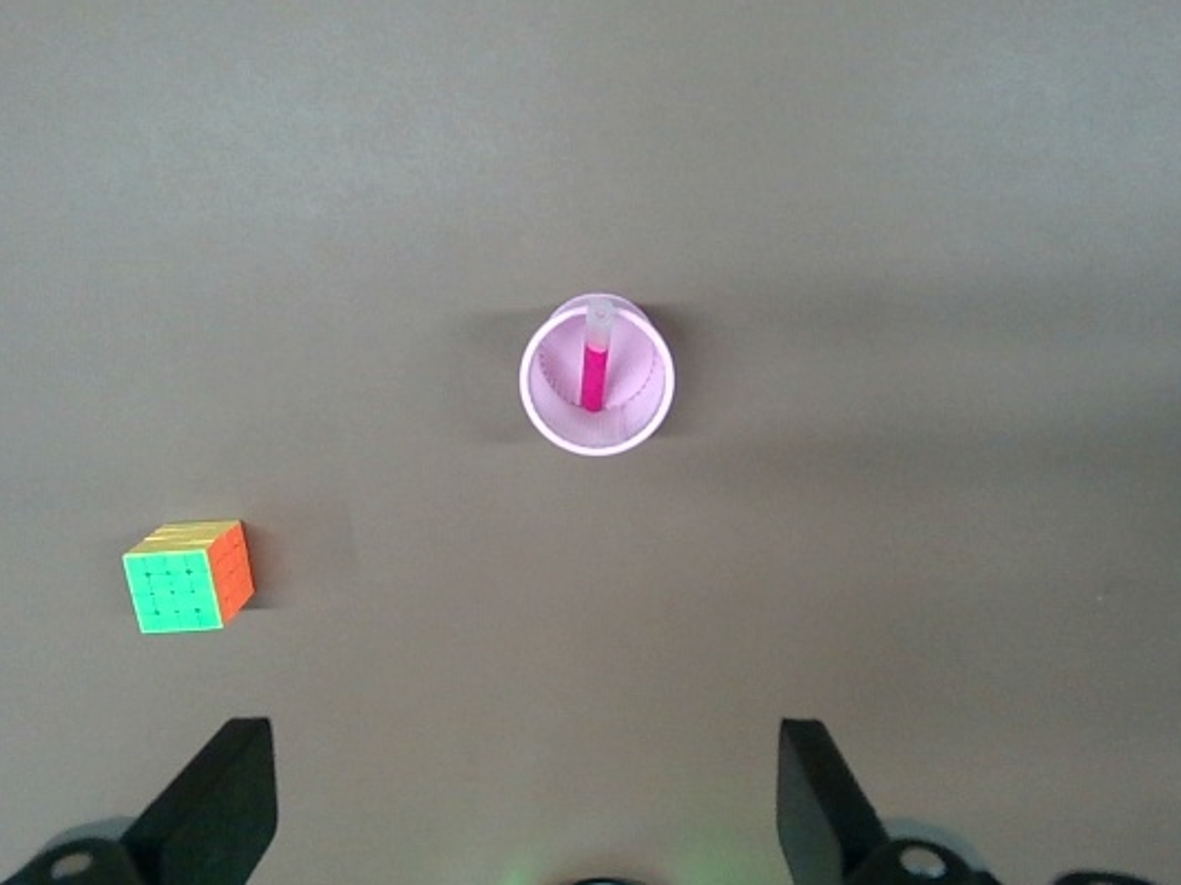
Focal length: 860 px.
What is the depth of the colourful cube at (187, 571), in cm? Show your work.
True span ~ 7.5 cm
Edge pixels: (183, 525), (194, 628)
Span in pixels = sqrt((194 - 183)**2 + (628 - 525)**2) = 104 px
Depth = focal length * true span / span in pixels = 860 * 7.5 / 104 = 62.0 cm
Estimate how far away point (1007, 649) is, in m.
0.65
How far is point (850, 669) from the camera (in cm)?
65.9
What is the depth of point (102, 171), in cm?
56.9
